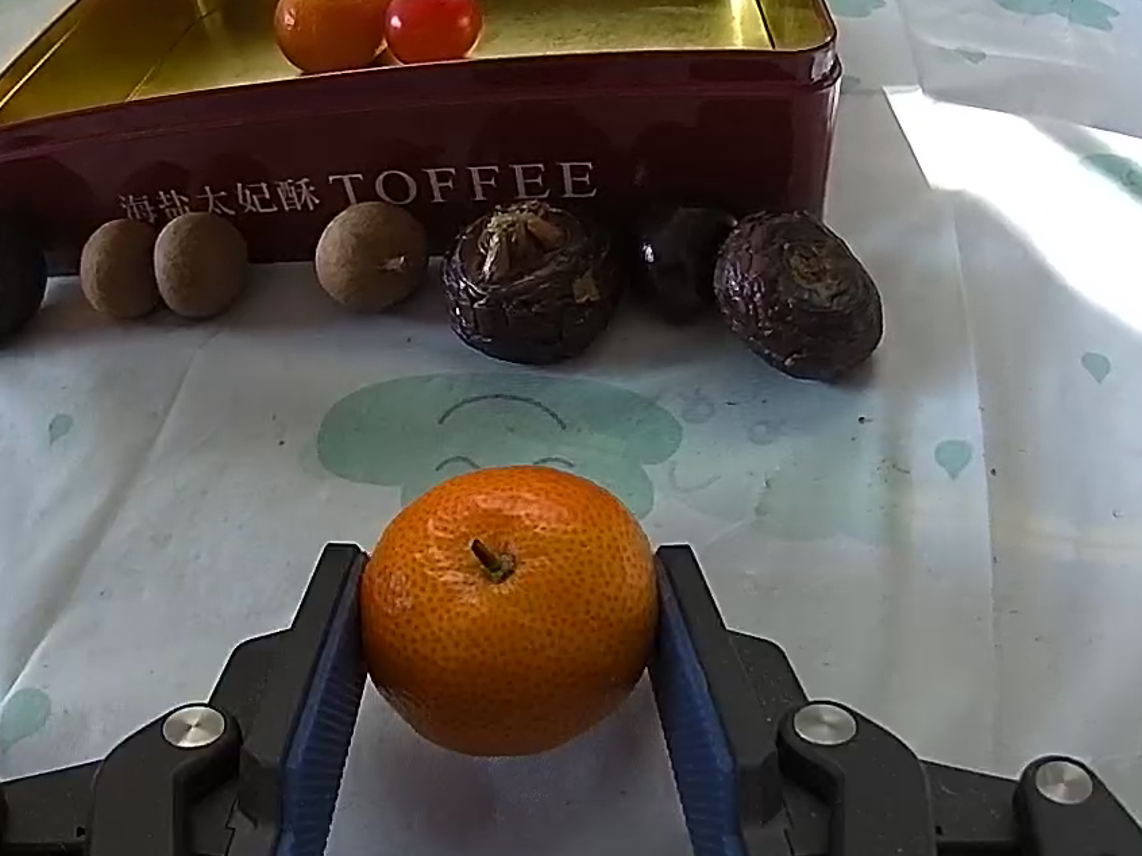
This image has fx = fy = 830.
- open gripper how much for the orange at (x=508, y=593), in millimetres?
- 38 mm.
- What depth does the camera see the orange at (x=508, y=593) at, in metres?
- 0.097 m.
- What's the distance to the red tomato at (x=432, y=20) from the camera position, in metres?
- 0.248 m.
